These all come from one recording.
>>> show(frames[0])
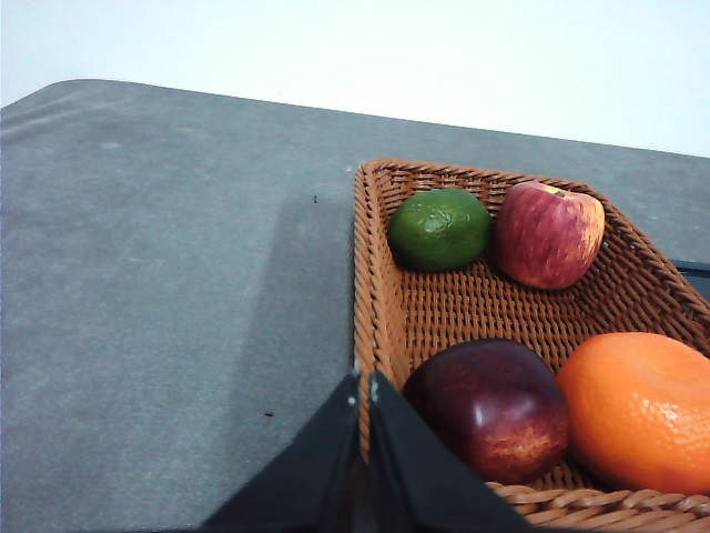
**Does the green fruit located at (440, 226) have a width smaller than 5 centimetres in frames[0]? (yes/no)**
no

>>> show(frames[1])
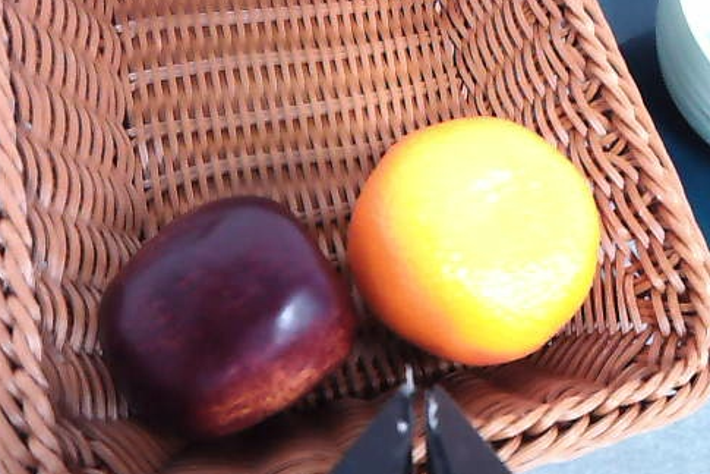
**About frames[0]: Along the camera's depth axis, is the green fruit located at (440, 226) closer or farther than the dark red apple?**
farther

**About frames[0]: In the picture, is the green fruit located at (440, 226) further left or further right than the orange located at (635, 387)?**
left

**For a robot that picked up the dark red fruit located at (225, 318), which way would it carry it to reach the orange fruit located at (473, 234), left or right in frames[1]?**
right

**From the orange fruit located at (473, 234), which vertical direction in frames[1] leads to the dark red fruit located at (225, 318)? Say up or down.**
down

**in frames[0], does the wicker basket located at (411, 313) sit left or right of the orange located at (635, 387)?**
left

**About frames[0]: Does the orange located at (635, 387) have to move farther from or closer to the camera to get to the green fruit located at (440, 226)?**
farther

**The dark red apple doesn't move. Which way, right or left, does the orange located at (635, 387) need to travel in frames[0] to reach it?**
left

